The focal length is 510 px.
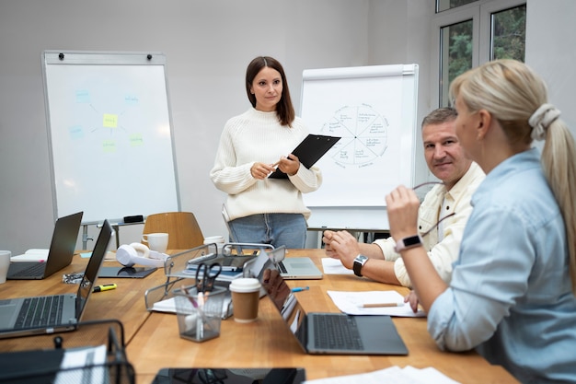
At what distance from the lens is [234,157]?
2.71m

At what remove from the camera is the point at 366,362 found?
3.40ft

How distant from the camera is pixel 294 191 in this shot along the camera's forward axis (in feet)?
8.60

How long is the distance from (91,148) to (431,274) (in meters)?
2.74

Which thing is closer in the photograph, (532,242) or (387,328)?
(532,242)

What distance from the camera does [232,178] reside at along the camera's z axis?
256cm

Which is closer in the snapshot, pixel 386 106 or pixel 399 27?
pixel 386 106

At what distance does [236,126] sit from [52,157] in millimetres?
1350

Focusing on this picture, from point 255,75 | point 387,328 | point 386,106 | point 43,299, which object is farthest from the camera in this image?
point 386,106

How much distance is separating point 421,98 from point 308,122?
1174 millimetres

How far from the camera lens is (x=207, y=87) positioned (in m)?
4.19

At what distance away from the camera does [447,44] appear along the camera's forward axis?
395 centimetres

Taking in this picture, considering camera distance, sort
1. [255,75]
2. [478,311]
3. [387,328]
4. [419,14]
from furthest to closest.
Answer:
[419,14], [255,75], [387,328], [478,311]

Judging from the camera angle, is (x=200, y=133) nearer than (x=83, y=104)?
No

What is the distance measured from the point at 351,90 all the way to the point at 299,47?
1.12 m

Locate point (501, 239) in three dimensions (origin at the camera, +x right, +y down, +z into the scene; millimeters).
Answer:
(422, 94, 1002)

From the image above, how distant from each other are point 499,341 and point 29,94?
3.93 m

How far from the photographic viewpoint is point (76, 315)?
1.31 metres

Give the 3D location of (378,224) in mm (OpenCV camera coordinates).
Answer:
(567, 201, 3176)

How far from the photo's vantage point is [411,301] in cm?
134

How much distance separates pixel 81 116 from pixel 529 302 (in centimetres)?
297

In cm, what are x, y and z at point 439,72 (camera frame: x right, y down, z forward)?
(119, -94, 398)

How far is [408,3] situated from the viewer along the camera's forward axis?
3.93 meters
